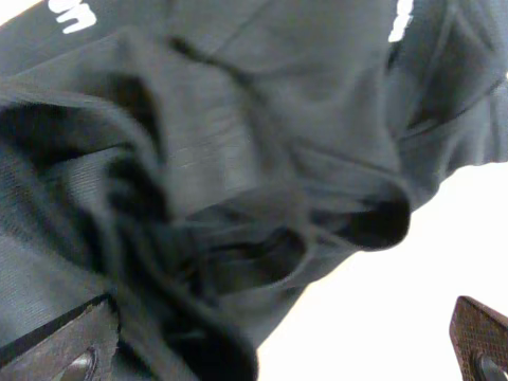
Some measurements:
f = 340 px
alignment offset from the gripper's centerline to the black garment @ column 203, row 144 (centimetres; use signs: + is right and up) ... [-2.5, 3.9]
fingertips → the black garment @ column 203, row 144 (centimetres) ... 5.5
